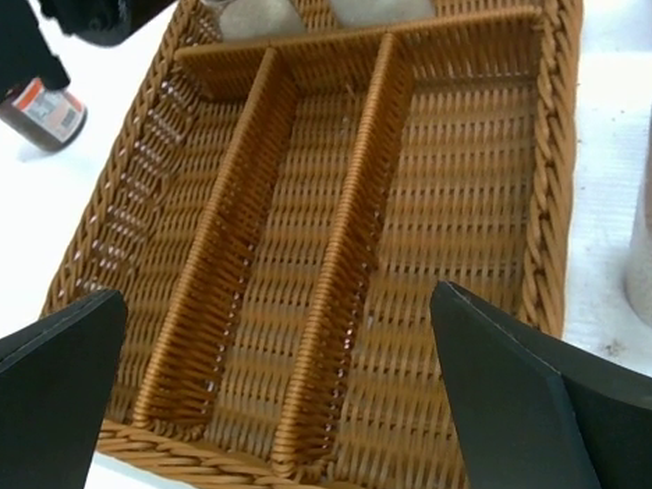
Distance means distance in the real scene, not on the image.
Calculate the distance from point (88, 91) to point (364, 14). 33 cm.
What's nearer the camera in this picture, point (88, 91) or point (603, 247)? Point (603, 247).
From the camera's point of view, is point (259, 106) more than 20 cm away? Yes.
